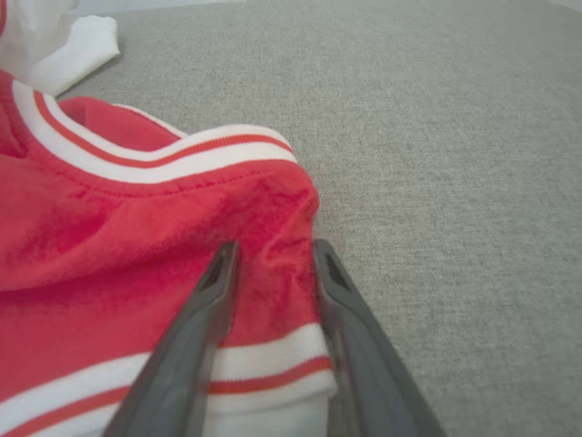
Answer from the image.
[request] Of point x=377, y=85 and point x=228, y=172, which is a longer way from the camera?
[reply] point x=377, y=85
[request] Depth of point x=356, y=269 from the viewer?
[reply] 10.3 cm
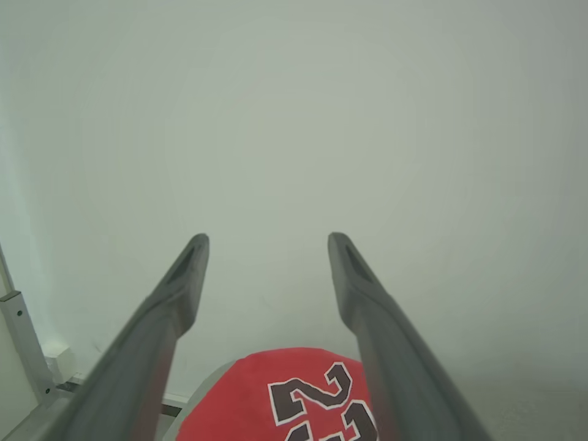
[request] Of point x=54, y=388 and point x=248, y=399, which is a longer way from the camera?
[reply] point x=54, y=388
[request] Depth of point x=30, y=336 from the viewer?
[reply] 62.3 cm
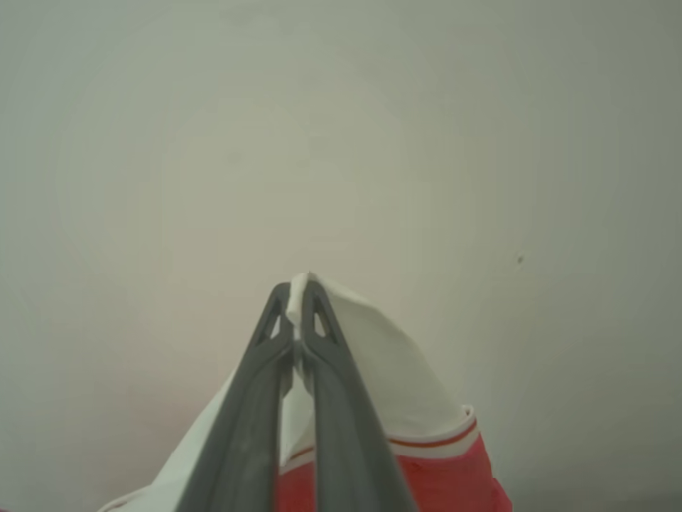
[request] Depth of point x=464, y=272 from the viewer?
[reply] 38.6 cm
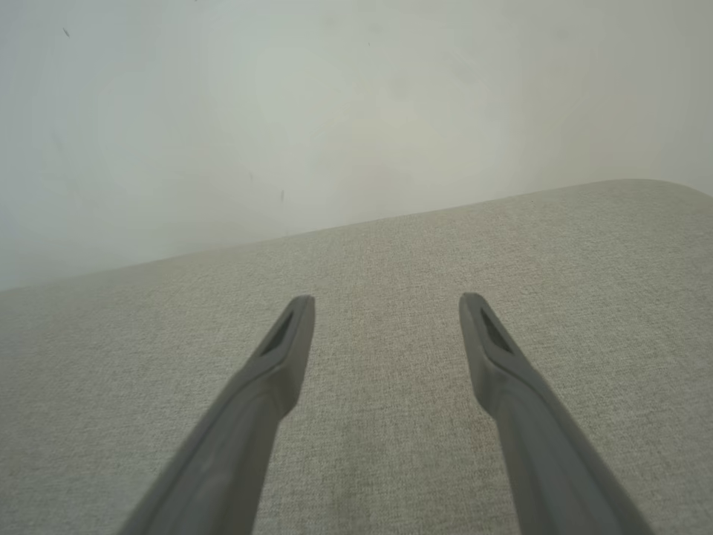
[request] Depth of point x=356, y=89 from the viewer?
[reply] 48.9 cm
